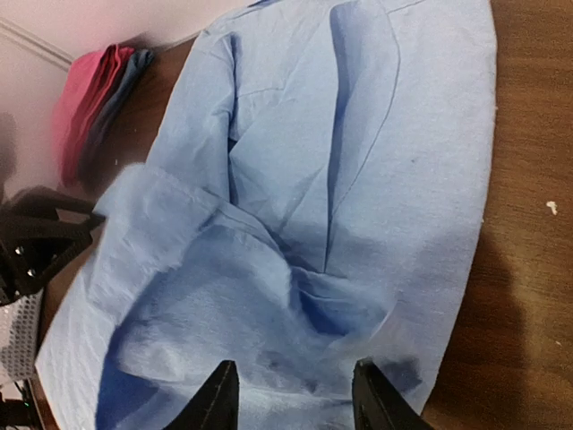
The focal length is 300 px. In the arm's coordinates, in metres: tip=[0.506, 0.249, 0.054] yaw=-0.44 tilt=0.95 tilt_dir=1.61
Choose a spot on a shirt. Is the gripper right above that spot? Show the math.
Shirt: at (358, 134)
Spot straight below the gripper: (339, 365)
Error right in the picture ≈ 0.020 m
Error up in the picture ≈ 0.107 m
Picture right, in the arm's axes = (cos(yaw), sin(yaw)) = (cos(-0.44), sin(-0.44)) = (0.905, -0.426)
Picture up, in the arm's axes = (-sin(yaw), cos(yaw)) = (0.426, 0.905)
Move = error right × picture right + error up × picture up = 0.020 × (0.905, -0.426) + 0.107 × (0.426, 0.905) = (0.064, 0.088) m
Goal = tip + move = (0.506, 0.249) + (0.064, 0.088) = (0.570, 0.337) m
Length of the move = √(0.064² + 0.088²) = 0.109 m
Lined up (within 0.02 m)? 0.109 ≥ 0.02, so no
